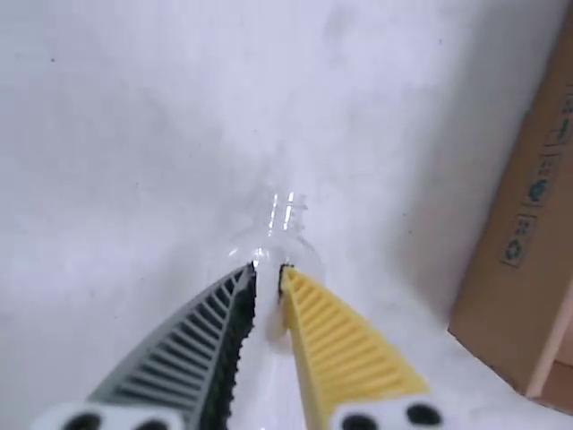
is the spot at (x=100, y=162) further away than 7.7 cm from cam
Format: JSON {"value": true}
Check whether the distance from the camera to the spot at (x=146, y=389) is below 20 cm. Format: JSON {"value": true}
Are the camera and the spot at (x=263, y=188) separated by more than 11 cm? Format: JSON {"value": true}
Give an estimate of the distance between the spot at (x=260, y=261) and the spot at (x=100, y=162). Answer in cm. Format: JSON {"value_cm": 7.0}
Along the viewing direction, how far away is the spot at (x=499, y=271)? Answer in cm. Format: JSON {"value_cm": 14.7}
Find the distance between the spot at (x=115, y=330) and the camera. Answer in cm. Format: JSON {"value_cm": 15.7}
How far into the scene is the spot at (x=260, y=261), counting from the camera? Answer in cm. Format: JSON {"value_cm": 15.9}
